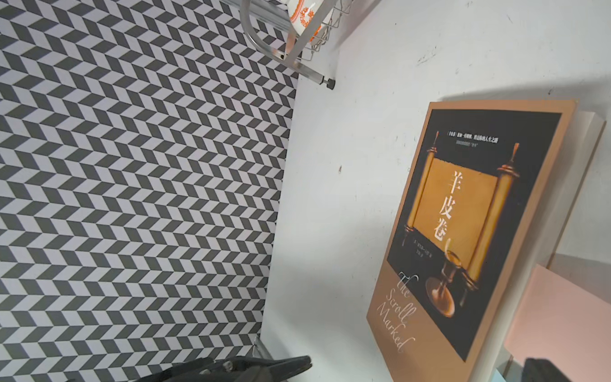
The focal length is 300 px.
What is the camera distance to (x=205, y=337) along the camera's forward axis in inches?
28.42

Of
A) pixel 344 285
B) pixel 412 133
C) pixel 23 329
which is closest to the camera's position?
pixel 412 133

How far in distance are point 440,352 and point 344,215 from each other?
20.8 centimetres

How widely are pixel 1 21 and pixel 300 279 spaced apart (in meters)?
0.62

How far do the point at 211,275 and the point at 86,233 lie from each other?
234 millimetres

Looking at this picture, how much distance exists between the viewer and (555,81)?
161 millimetres

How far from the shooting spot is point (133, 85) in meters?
0.68

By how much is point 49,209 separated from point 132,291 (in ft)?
0.64

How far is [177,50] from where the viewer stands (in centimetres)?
70.4

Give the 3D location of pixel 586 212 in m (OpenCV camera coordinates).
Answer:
(0.144, 0.010, 0.132)

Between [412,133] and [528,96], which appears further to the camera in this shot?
[412,133]

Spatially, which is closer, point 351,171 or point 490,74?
point 490,74

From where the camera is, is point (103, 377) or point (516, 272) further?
point (103, 377)

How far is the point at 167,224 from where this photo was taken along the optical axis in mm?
698

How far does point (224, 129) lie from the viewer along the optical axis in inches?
29.02

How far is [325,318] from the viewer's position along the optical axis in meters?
0.38

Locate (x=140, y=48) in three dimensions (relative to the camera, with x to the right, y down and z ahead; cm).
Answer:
(-31.5, -26.3, 68.1)

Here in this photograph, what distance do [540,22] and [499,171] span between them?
0.10 meters

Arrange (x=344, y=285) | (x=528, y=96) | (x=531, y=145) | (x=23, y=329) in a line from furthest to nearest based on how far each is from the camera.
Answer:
1. (x=23, y=329)
2. (x=344, y=285)
3. (x=528, y=96)
4. (x=531, y=145)

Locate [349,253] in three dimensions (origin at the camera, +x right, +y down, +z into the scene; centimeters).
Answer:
(5.5, 6.9, 35.2)

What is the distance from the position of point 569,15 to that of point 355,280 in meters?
0.28

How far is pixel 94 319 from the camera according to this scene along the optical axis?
65.0 cm

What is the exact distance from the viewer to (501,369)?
0.16m
